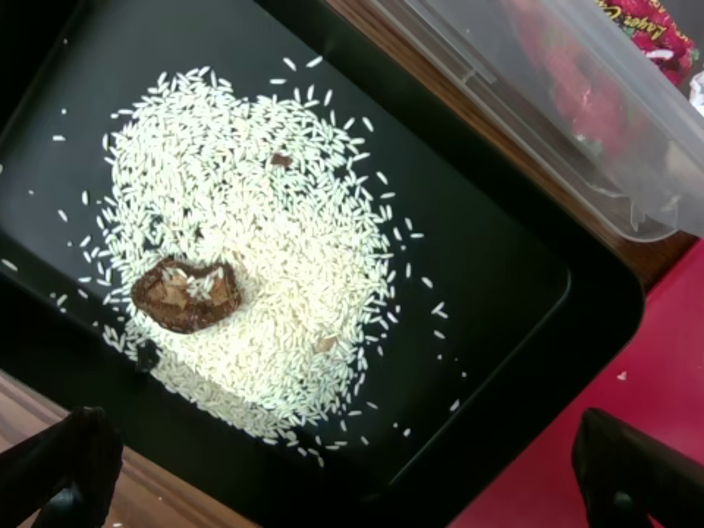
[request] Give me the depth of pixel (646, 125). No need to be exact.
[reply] Approximately 13 cm
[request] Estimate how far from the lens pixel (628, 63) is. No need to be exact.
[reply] Approximately 11 cm
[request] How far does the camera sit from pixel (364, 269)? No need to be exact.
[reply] Approximately 22 cm
